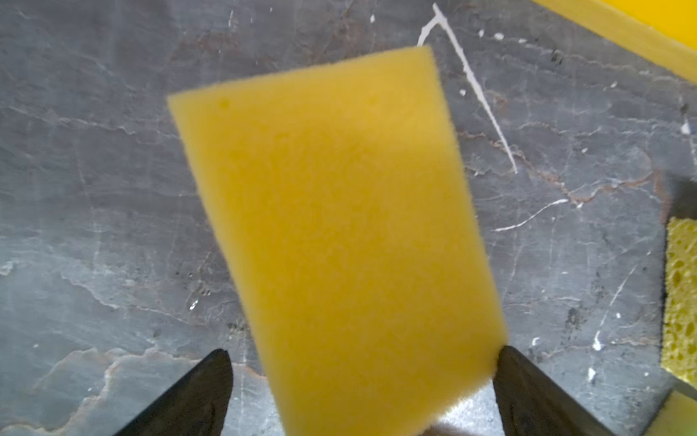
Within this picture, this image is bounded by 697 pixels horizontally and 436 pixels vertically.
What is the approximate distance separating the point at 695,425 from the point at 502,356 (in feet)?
0.32

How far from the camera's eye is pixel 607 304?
0.383 feet

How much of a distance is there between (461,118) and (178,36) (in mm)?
112

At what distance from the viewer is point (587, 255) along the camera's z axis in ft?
0.38

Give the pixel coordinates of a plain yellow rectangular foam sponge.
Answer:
(332,231)

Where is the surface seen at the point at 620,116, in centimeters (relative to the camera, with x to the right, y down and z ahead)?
(11.4, -4.0, 11.0)

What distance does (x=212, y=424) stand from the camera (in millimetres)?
89

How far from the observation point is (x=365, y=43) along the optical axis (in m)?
0.11

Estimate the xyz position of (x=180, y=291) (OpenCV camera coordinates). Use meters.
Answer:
(-0.065, 0.027, 0.114)

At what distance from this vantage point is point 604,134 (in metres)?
0.11

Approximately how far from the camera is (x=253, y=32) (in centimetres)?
10.6

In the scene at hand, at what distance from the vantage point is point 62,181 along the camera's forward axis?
0.11 metres

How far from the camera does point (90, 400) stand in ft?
0.38

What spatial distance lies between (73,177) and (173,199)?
3.7cm

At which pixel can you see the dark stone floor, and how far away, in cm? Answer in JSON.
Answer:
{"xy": [92, 186], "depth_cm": 11.1}

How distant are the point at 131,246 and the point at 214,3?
92 millimetres
